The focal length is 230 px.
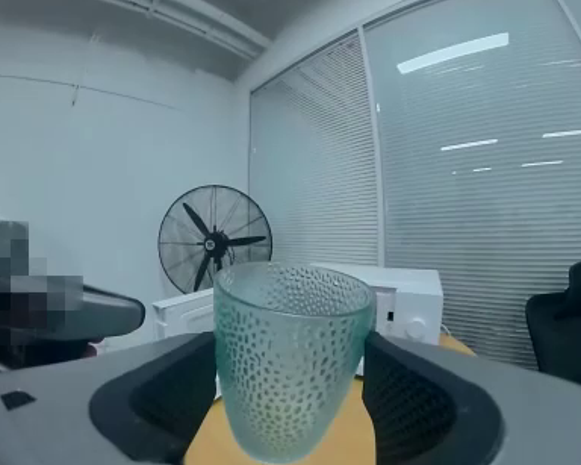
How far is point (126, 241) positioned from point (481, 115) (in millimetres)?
2143

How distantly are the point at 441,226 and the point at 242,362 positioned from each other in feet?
3.488

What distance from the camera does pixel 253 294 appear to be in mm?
110

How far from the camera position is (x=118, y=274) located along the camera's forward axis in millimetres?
1347

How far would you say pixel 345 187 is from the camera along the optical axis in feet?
4.059

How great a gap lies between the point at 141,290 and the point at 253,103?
175.2cm

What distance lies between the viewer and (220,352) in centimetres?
8.8

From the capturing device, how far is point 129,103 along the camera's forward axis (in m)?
1.363

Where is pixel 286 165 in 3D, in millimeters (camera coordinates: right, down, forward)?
(-26, -463, 1544)

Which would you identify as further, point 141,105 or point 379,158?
point 141,105

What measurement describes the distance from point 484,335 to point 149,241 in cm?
201.6

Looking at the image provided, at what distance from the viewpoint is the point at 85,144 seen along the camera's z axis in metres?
1.175

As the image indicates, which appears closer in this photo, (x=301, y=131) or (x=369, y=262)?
(x=369, y=262)

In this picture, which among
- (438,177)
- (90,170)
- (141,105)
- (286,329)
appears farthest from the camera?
(141,105)

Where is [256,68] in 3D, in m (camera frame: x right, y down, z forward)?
(-0.305, -1.466, 1.766)

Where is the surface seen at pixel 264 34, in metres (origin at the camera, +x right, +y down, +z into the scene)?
(-0.244, -1.842, 1.701)

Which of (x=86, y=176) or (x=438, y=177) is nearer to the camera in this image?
(x=438, y=177)

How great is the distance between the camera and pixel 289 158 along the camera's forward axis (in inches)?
60.08

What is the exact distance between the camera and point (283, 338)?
0.074 metres

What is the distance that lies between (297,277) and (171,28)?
102.63 inches

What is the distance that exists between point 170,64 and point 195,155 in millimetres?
870

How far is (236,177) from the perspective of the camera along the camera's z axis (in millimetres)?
1887

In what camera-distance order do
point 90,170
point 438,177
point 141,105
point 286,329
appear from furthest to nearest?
point 141,105
point 90,170
point 438,177
point 286,329
